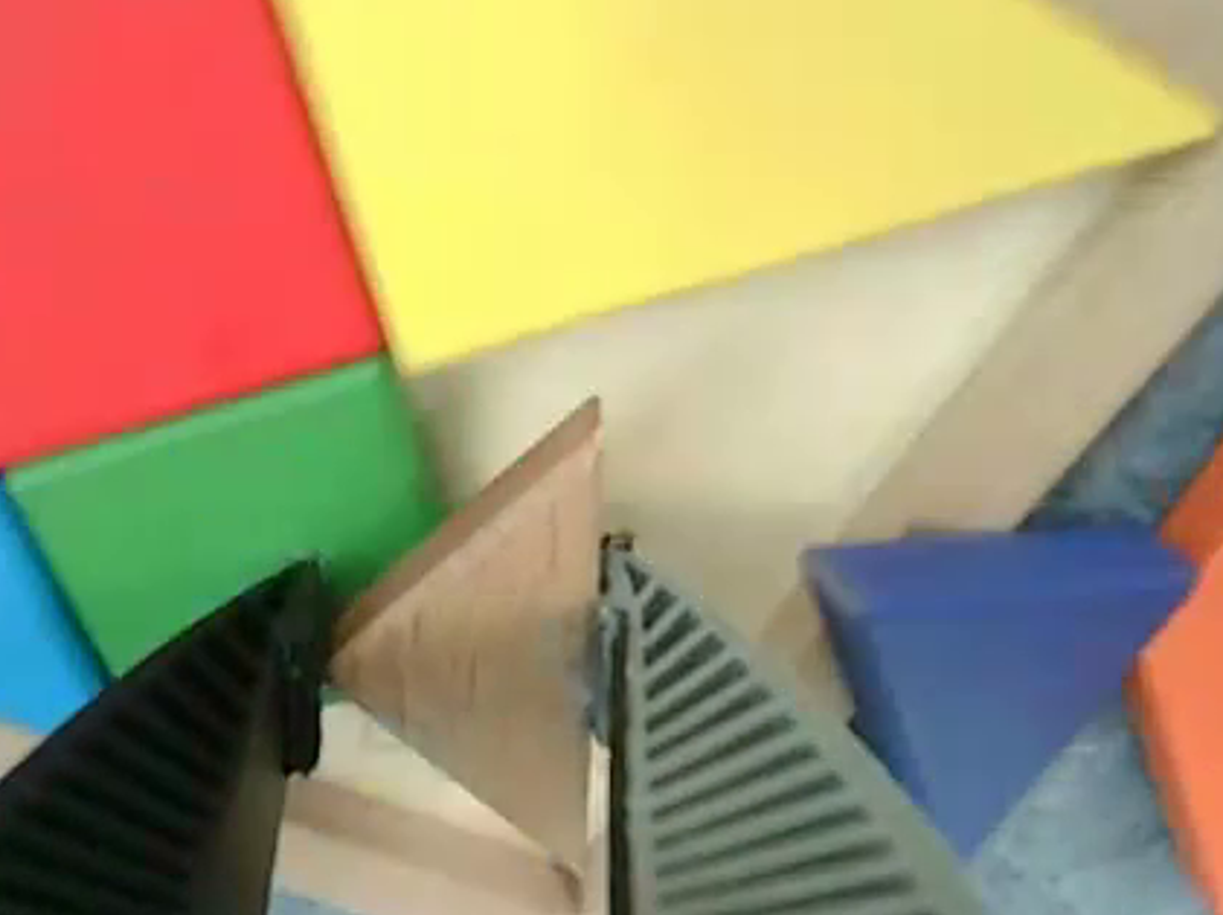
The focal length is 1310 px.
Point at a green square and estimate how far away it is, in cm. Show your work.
Pixel: (164, 518)
Edge pixels: (55, 574), (422, 453)
Size in the image = sqrt((422 - 55)^2 + (574 - 453)^2) = 386 px
True size ≈ 3.6 cm
Depth = focal length * true size / size in the image = 1310 * 3.6 / 386 = 12.2 cm
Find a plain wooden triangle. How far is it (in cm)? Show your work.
Pixel: (460, 649)
Edge pixels: (342, 626), (586, 636)
Size in the image = sqrt((586 - 342)^2 + (636 - 626)^2) = 244 px
True size ≈ 2.2 cm
Depth = focal length * true size / size in the image = 1310 * 2.2 / 244 = 11.8 cm
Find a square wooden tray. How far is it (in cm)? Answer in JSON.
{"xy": [1026, 315], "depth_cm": 11.5}
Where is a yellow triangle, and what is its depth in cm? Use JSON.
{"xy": [628, 53], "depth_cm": 10.0}
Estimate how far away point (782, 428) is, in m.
0.12
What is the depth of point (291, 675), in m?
0.11
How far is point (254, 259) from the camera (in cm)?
10.7
